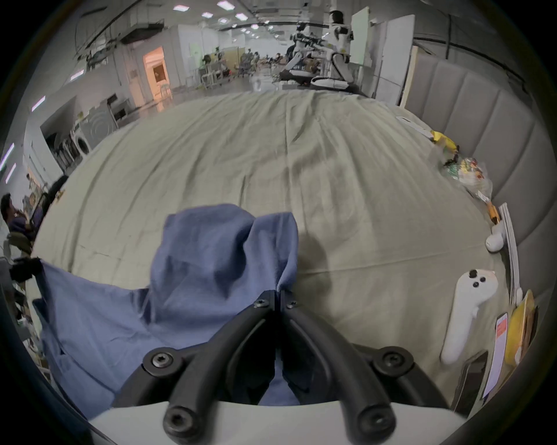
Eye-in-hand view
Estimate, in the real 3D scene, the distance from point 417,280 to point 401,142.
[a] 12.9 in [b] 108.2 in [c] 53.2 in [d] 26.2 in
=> a
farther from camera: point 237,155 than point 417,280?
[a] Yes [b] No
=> a
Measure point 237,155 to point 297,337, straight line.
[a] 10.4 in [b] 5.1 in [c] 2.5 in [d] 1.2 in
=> a
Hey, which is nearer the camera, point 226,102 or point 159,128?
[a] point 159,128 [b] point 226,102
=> a
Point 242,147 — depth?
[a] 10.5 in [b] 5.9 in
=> a
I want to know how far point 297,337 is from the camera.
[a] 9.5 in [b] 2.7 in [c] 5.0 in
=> b
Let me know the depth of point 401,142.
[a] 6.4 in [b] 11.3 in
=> b
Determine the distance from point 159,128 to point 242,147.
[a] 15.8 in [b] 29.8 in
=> a
